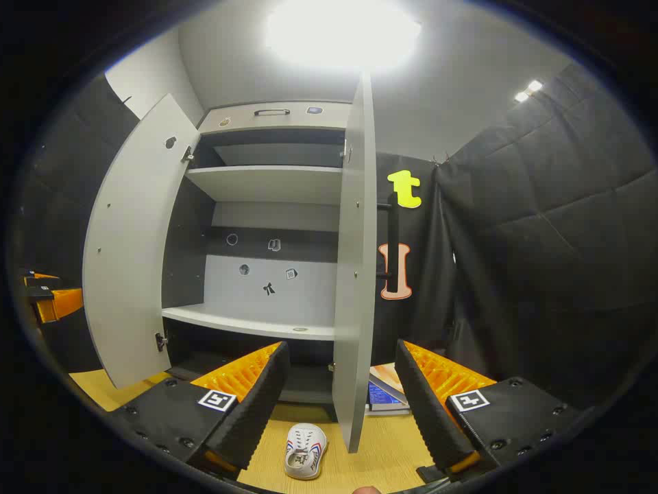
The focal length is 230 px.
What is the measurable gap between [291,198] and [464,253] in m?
0.87

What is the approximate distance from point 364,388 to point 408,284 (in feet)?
3.12

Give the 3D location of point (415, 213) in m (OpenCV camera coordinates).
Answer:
(0.483, -0.220, 1.153)

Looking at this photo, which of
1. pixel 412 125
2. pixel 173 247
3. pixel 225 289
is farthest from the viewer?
pixel 412 125

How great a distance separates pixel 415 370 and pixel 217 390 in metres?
0.10

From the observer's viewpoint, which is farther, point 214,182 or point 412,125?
point 412,125

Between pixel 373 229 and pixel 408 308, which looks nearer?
pixel 373 229

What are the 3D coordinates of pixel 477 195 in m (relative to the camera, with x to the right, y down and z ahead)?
(0.703, -0.285, 0.845)

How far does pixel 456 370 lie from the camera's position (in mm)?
86

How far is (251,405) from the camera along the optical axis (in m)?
0.07

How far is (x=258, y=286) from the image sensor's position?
72.9 cm

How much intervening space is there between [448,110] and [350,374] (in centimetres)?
157.1

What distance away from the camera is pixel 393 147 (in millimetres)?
1296

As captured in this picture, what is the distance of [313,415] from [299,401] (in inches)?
5.42

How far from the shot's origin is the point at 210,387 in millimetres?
74

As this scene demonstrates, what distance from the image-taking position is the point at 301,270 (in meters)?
0.75

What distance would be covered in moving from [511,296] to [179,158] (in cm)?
126.9

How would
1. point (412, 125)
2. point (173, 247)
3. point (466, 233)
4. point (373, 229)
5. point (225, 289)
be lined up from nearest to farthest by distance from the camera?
point (373, 229) → point (173, 247) → point (225, 289) → point (466, 233) → point (412, 125)

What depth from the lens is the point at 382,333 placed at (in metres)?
0.99

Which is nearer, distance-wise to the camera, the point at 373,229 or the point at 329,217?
the point at 373,229

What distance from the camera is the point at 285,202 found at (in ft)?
2.59

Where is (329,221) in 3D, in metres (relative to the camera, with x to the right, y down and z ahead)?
(0.001, -0.105, 0.783)

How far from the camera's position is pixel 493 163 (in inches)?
28.15
